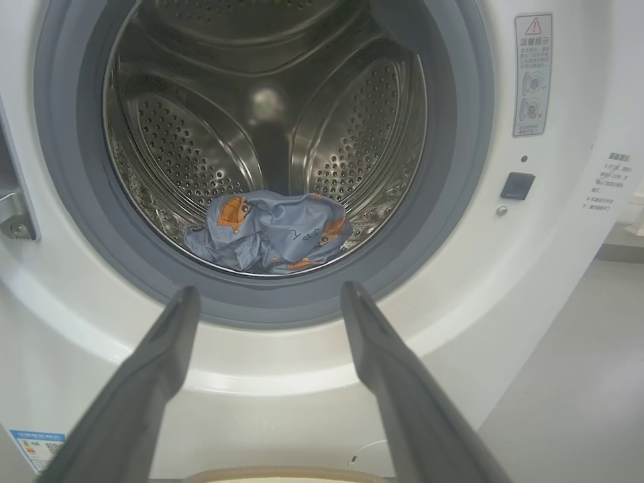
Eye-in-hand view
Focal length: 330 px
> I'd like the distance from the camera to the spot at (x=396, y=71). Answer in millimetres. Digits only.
580
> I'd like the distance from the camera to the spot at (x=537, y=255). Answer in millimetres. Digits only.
310
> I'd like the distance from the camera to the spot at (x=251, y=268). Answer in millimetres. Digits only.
383
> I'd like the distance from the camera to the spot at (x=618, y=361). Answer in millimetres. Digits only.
886
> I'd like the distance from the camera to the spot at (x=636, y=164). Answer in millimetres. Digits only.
280
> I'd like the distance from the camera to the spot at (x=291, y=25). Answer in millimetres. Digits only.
521
